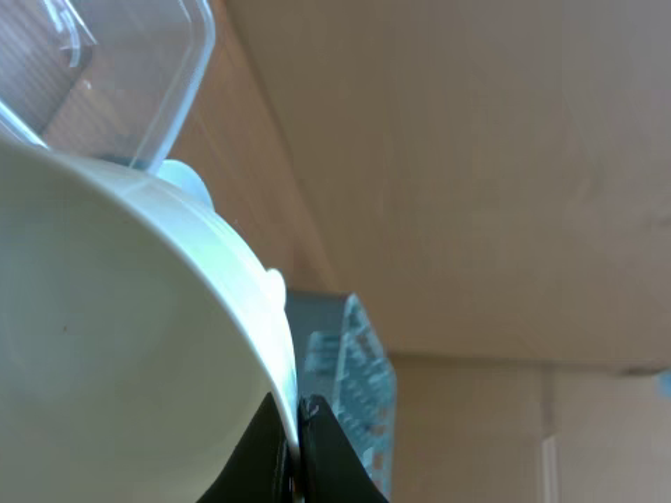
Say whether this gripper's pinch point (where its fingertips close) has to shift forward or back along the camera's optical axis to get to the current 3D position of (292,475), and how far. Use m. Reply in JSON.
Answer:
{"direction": "back", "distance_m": 0.024}

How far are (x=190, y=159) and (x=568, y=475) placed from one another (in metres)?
1.254

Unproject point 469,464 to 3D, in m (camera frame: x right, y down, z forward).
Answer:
(0.358, 0.577, 1.257)

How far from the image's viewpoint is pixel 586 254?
84.3cm

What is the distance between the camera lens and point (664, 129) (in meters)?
0.600

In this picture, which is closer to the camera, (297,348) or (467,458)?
(297,348)

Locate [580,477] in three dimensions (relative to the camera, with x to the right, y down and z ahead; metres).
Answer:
(0.623, 0.577, 1.208)

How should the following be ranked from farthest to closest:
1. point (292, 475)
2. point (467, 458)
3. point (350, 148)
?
point (467, 458), point (350, 148), point (292, 475)

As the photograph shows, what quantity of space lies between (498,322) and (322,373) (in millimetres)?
631

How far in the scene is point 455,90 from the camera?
23.26 inches

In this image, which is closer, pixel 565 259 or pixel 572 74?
pixel 572 74

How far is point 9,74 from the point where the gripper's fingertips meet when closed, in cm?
29.5

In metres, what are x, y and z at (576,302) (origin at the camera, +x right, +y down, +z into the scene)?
(0.497, 0.106, 0.985)

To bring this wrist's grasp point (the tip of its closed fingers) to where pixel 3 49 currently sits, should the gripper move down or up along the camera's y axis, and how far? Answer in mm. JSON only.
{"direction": "up", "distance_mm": 159}

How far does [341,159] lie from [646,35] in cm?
39.4

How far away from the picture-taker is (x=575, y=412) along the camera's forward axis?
4.160ft

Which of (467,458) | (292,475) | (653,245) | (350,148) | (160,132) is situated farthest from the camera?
(467,458)

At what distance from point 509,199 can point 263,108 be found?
410 mm

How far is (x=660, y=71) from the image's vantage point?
53.8cm

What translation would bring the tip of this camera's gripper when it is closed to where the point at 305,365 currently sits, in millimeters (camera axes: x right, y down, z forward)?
(-34, 127, 546)

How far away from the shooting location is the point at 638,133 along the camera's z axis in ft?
2.002

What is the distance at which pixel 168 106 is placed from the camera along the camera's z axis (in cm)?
28.0

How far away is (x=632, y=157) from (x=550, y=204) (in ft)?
0.427

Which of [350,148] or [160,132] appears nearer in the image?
[160,132]

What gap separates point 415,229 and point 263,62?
0.411 meters

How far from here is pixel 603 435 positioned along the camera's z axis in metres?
1.238

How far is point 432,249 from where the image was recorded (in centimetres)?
89.6
